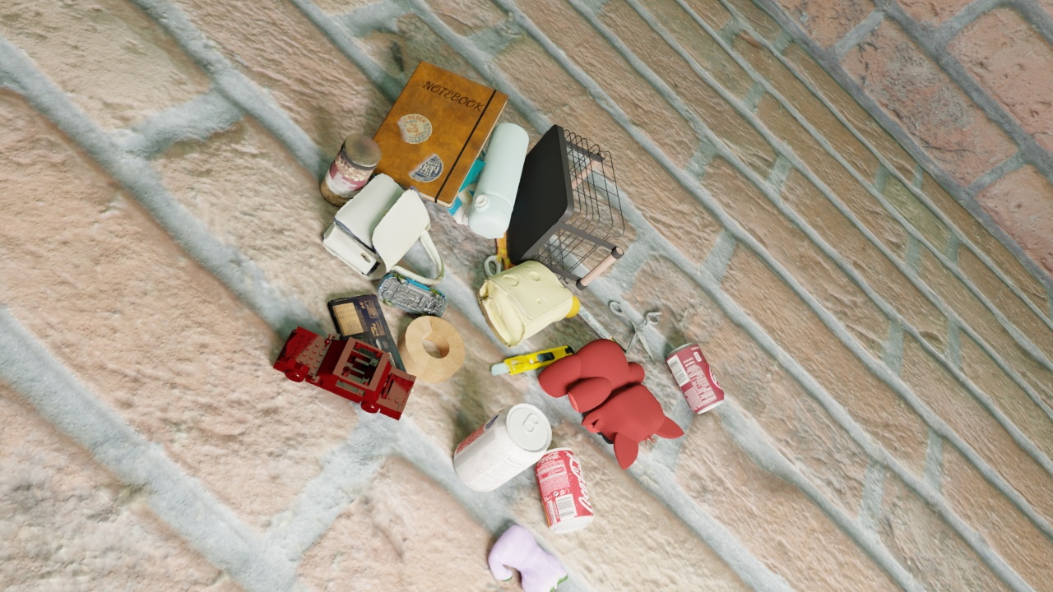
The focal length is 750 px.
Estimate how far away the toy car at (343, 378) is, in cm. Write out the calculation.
Edge pixels: (284, 343), (409, 395)
Physical size parallel to the image plane ≈ 17.0 cm
Size in the image = √((409 - 284)² + (395 - 343)²) = 135 px
Distance from the camera = focal length × physical size / size in the image = 750 × 17.0 / 135 = 94.4 cm
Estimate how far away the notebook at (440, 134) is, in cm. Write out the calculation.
Edge pixels: (465, 78), (404, 187)
Physical size parallel to the image plane ≈ 20.0 cm
Size in the image = √((465 - 404)² + (187 - 78)²) = 125 px
Distance from the camera = focal length × physical size / size in the image = 750 × 20.0 / 125 = 120.0 cm
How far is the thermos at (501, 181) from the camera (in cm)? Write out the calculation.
Edge pixels: (514, 123), (483, 237)
Physical size parallel to the image plane ≈ 19.0 cm
Size in the image = √((514 - 483)² + (237 - 123)²) = 118 px
Distance from the camera = focal length × physical size / size in the image = 750 × 19.0 / 118 = 120.8 cm
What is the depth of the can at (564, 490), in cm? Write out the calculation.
Edge pixels: (552, 448), (573, 532)
Physical size parallel to the image plane ≈ 11.9 cm
Size in the image = √((573 - 552)² + (532 - 448)²) = 87 px
Distance from the camera = focal length × physical size / size in the image = 750 × 11.9 / 87 = 102.6 cm
